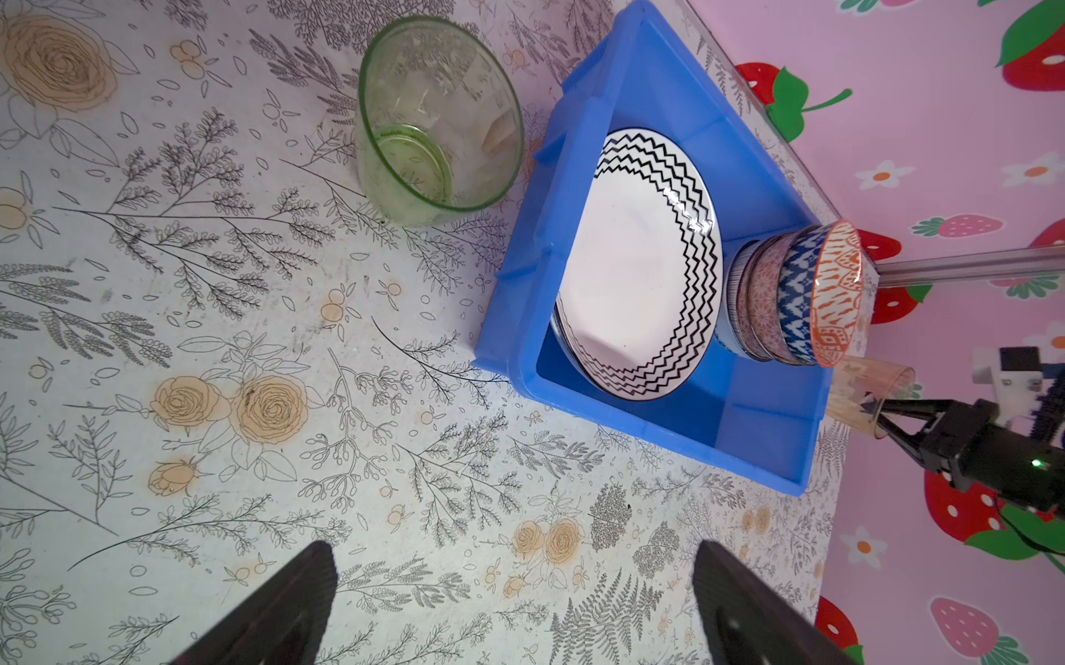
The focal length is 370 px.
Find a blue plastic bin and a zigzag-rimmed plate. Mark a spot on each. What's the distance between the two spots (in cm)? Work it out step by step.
Blue plastic bin: pixel (741, 417), depth ≈ 43.7 cm
Zigzag-rimmed plate: pixel (638, 303), depth ≈ 35.1 cm
Offset across the image ≈ 18.9 cm
Depth offset = 43.7 - 35.1 = 8.6 cm
Total distance = √(offset across the image² + depth offset²) = √(18.9² + 8.6²) = 20.8 cm
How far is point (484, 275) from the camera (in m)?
0.30
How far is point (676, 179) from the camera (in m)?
0.34
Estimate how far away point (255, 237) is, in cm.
22.0
